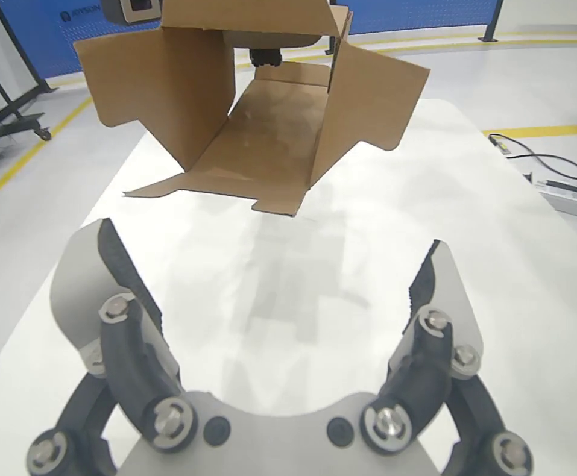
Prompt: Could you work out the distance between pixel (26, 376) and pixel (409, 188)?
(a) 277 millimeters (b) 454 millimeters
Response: b

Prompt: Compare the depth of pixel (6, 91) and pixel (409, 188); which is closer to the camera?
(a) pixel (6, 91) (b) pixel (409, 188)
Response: b

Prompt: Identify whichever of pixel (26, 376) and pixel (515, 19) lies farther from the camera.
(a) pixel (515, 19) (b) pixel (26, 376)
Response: a

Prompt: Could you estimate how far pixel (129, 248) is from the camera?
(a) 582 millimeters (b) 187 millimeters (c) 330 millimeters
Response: c

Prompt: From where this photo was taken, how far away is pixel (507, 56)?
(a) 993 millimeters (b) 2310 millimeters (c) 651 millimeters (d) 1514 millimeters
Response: b

